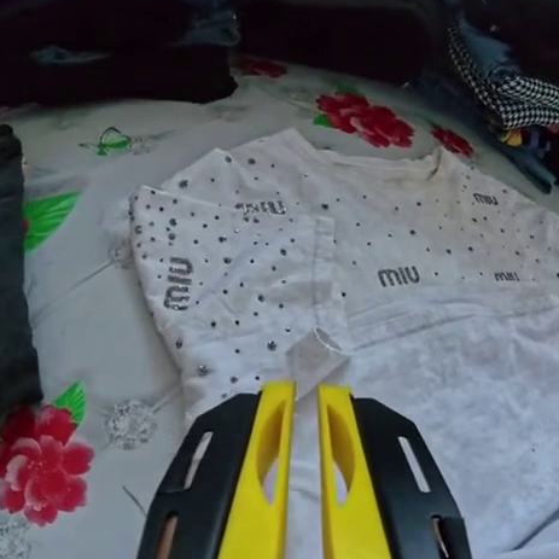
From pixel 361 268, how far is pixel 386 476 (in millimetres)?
242

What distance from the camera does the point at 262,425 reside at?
9.2 cm

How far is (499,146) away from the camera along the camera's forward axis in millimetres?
560

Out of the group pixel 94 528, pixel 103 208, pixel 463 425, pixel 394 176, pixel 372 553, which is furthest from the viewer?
pixel 394 176

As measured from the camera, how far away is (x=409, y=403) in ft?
0.766

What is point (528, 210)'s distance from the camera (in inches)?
17.16

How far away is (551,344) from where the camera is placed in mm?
300

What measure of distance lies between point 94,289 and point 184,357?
0.320ft

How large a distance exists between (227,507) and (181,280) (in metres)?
0.206

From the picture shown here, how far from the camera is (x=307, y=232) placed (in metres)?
0.310

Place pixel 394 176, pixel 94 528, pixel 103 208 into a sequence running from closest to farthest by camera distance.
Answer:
pixel 94 528 → pixel 103 208 → pixel 394 176

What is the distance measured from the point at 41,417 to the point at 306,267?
0.756 feet

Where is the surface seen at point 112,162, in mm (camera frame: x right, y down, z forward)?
(-168, -128, 330)

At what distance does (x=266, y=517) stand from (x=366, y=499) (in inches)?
0.96

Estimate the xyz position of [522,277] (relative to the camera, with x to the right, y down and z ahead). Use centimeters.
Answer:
(28.5, -2.1, 34.8)

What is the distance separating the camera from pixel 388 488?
0.222ft

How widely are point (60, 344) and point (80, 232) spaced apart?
0.103m

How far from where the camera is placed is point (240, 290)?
0.858ft

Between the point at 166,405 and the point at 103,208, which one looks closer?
the point at 166,405

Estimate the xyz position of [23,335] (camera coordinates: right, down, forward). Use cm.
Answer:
(-16.7, 2.3, 18.8)

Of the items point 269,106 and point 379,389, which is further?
point 269,106

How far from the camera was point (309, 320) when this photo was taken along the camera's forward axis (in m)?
0.259

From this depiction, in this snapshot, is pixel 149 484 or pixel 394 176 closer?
pixel 149 484
